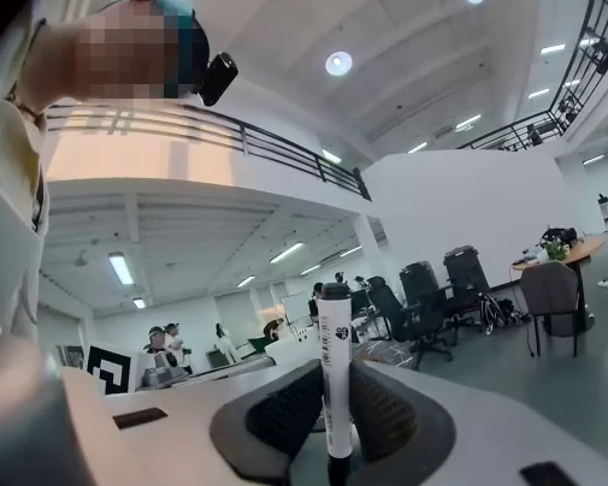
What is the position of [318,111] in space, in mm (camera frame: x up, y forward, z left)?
(3008, 3790, -229)

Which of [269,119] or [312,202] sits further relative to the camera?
[269,119]

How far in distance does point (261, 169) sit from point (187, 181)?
2.900 ft

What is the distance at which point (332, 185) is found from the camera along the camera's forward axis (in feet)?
10.21

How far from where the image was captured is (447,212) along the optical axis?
2.86m

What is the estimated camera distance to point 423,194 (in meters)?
3.19

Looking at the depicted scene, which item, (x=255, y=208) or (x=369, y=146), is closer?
(x=255, y=208)

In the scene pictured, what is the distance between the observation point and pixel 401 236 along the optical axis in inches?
138.90

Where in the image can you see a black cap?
(335, 291)

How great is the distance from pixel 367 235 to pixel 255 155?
233.7 centimetres

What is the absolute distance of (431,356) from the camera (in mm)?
1566

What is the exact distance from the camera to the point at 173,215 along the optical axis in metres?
2.17

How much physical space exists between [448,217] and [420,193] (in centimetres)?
74.6

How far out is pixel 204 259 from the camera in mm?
3718

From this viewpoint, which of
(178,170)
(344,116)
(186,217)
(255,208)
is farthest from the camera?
(344,116)

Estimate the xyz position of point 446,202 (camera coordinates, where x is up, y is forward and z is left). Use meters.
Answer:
(0.875, 2.873, -2.675)

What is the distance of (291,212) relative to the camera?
285.4cm

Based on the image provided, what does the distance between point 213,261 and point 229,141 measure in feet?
8.80
